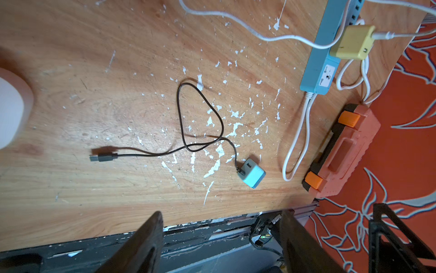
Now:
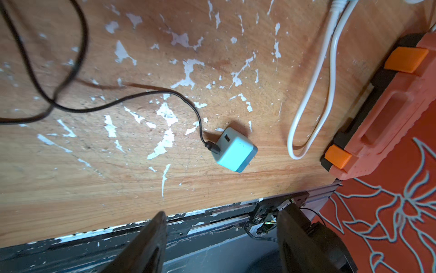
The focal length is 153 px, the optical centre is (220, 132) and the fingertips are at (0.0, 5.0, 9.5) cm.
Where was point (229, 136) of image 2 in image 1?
[249, 164]
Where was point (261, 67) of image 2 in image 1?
[269, 124]
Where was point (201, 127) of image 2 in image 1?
[235, 158]
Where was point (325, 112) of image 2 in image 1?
[304, 149]
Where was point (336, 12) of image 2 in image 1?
[308, 98]
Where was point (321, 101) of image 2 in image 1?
[301, 142]
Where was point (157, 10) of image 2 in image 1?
[228, 103]
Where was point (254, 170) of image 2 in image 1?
[259, 188]
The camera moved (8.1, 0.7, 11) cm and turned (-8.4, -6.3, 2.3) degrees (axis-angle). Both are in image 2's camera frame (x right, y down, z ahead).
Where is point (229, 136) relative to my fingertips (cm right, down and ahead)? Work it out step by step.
In image 1: (249, 164)
Lens distortion: small
With the camera's turn undone = (249, 164) rotated by (8.4, 6.3, -2.3) degrees = (267, 140)
Disparity in x = 267 - 229 = 38 px
Pixels from centre = 267 - 220 = 47 px
Depth = (focal length * move right - pixels from centre * move ahead) / disparity = (153 * 8.1 - 47 * 11) / 38 = (1239.3 - 517) / 38 = 722.3 / 38 = 19.0 cm
Right of the camera = (x - centre x) * depth / focal length = (229 - 220) * 19.0 / 153 = 1.1 cm
Down from the camera = (y - centre y) * depth / focal length = (136 - 132) * 19.0 / 153 = 0.5 cm
From the fingertips = (right, down, depth) - fingertips = (1.1, 0.5, 19.0) - (0.0, 5.0, 9.5) = (1.1, -4.5, 9.5) cm
Between the fingers? no
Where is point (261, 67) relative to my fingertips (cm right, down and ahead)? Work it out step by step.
In image 1: (269, 124)
Lens distortion: small, but non-square pixels can throw off triangulation
Depth ≈ 17.2 cm
Right of the camera ≈ 4.6 cm
Down from the camera ≈ -6.8 cm
From the fingertips = (right, down, depth) - fingertips = (4.6, -6.8, 17.2) - (0.0, 5.0, 9.5) = (4.6, -11.8, 7.7) cm
Between the fingers? no
